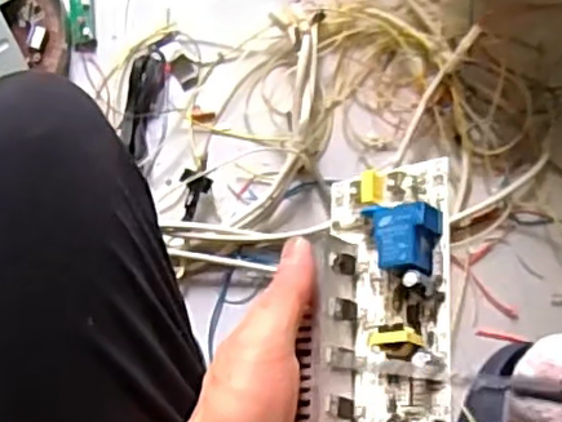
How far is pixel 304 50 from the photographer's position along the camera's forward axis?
28.63 inches

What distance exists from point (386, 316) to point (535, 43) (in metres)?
0.445

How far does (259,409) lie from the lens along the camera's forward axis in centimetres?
34.9

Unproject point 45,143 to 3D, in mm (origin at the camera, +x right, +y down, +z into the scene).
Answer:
(-112, -32, 365)

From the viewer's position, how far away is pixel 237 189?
76.5 centimetres

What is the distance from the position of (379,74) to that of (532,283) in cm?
24.2

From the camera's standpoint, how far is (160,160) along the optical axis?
77.0 cm

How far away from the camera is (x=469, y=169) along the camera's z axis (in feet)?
2.480

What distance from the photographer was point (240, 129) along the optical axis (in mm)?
782

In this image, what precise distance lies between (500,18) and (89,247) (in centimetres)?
55.6

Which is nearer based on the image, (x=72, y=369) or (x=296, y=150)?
(x=72, y=369)

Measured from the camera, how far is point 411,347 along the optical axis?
37.5 cm

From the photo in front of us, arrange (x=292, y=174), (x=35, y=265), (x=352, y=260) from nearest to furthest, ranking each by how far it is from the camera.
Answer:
(x=35, y=265) < (x=352, y=260) < (x=292, y=174)

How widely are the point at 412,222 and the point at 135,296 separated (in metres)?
0.139

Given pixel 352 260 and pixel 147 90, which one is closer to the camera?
pixel 352 260

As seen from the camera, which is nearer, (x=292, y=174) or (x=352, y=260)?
(x=352, y=260)

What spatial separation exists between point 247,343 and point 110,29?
0.511 m

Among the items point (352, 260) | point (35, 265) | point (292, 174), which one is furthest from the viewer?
point (292, 174)

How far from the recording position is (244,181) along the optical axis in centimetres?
76.6

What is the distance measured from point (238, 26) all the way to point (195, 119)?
102mm

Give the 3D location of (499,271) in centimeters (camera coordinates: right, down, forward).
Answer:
(20.0, 5.7, 76.1)

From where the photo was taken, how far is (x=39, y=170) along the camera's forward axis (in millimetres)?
358

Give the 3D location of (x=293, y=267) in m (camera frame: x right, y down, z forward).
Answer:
(0.006, 0.028, 0.388)
